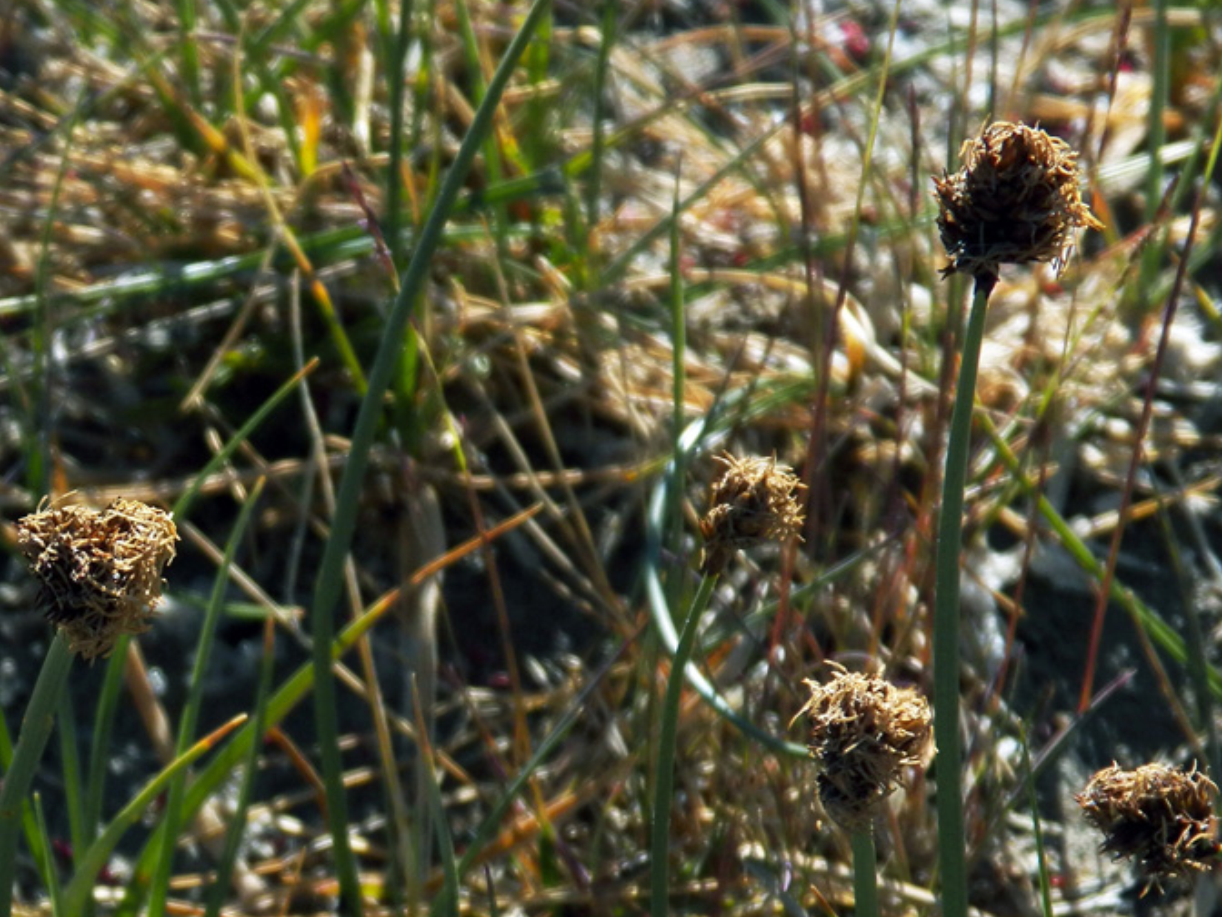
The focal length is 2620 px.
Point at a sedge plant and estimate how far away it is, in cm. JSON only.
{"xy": [981, 235], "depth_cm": 21.8}
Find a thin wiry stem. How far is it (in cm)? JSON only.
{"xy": [353, 490], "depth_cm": 26.1}
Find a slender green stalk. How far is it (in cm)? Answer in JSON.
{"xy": [950, 799], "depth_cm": 22.4}
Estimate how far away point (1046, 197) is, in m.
0.215
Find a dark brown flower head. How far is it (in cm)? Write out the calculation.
Location: (1011, 202)
Edge pixels: (946, 266), (1066, 144)
Size in pixels = sqrt((1066 - 946)^2 + (266 - 144)^2) = 171 px
Physical size ≈ 1.4 cm
Distance = focal length * physical size / size in pixels = 2620 * 1.4 / 171 = 21.5 cm
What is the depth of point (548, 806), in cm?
35.6
